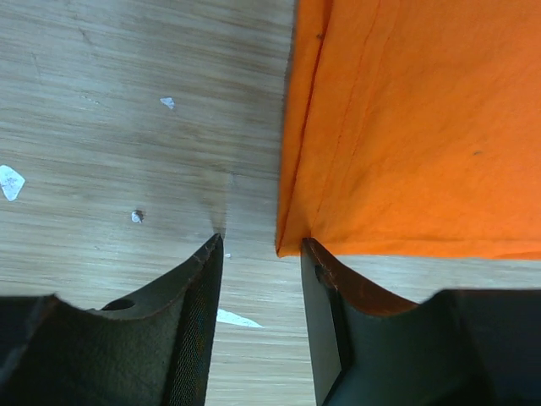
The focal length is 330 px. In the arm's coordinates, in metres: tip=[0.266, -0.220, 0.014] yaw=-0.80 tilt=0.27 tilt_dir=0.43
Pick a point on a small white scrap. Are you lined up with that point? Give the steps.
Small white scrap: pixel (12, 182)
Where the gripper would land: (262, 237)
Gap right in the picture ≈ -0.095 m
Gap up in the picture ≈ 0.035 m
Picture right, in the arm's axes = (cos(yaw), sin(yaw)) = (cos(-0.80), sin(-0.80)) = (0.697, -0.717)
Picture up, in the arm's axes = (-sin(yaw), cos(yaw)) = (0.717, 0.697)
Move = gap right × picture right + gap up × picture up = -0.095 × (0.697, -0.717) + 0.035 × (0.717, 0.697) = (-0.041, 0.093) m
New position = tip + move = (0.266, -0.220) + (-0.041, 0.093) = (0.225, -0.127) m
Length of the move = √((-0.041)² + 0.093²) = 0.102 m
Lined up (within 0.02 m)? 0.102 ≥ 0.02, so no
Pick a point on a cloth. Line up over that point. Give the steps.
Cloth: pixel (412, 147)
Where the gripper would land: (262, 237)
Gap right in the picture ≈ 0.059 m
Gap up in the picture ≈ 0.045 m
Picture right, in the arm's axes = (cos(yaw), sin(yaw)) = (cos(-0.80), sin(-0.80)) = (0.697, -0.717)
Picture up, in the arm's axes = (-sin(yaw), cos(yaw)) = (0.717, 0.697)
Move = gap right × picture right + gap up × picture up = 0.059 × (0.697, -0.717) + 0.045 × (0.717, 0.697) = (0.073, -0.011) m
New position = tip + move = (0.266, -0.220) + (0.073, -0.011) = (0.339, -0.231) m
Length of the move = √(0.073² + (-0.011)²) = 0.074 m
Already lined up (within 0.02 m)? 0.074 ≥ 0.02, so no
